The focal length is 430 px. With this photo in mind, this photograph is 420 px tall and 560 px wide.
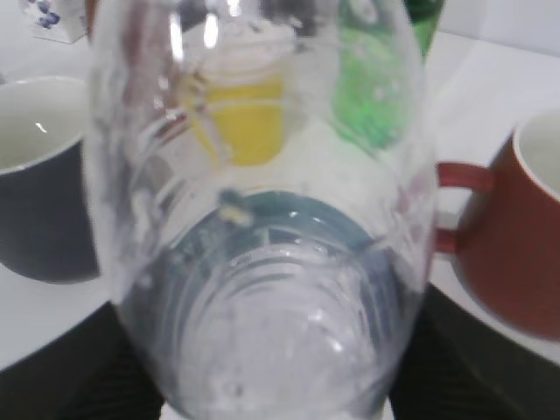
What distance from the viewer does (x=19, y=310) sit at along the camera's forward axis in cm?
22.1

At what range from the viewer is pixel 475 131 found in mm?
312

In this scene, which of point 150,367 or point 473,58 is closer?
point 150,367

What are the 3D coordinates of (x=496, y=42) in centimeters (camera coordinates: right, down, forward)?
(20.0, -14.1, 40.3)

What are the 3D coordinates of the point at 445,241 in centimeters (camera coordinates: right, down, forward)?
(8.3, 2.4, 21.8)

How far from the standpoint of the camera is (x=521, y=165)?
6.41 inches

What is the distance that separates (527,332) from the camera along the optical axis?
0.638ft

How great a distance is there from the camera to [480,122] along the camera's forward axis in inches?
12.57

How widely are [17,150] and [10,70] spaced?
0.239m

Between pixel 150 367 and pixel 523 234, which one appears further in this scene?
pixel 523 234

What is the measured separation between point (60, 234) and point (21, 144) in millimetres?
65

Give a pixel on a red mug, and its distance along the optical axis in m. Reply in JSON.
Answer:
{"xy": [515, 235], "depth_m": 0.168}

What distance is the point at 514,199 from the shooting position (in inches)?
6.57

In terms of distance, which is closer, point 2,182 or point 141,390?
point 141,390

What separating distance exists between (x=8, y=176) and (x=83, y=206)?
3.8 cm

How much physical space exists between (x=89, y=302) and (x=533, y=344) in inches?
8.51

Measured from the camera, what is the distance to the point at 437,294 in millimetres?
92

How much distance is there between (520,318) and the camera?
7.35 inches

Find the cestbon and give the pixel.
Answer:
(262, 219)
